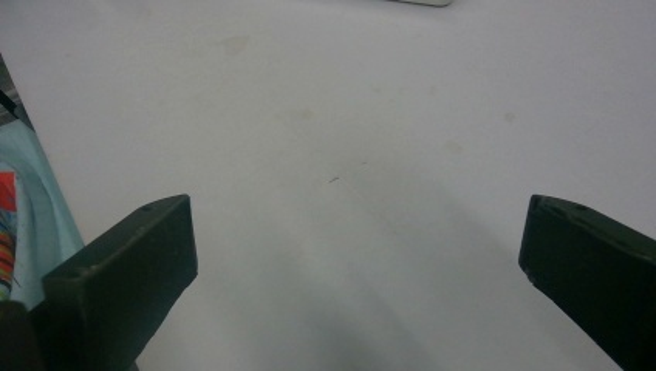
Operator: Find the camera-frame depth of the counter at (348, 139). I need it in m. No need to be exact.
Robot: 0.19
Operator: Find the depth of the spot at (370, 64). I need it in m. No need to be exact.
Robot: 0.23
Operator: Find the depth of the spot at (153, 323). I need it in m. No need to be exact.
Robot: 0.07
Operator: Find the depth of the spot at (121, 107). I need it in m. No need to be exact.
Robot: 0.21
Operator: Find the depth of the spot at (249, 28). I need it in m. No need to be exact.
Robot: 0.25
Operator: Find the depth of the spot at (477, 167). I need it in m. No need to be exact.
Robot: 0.18
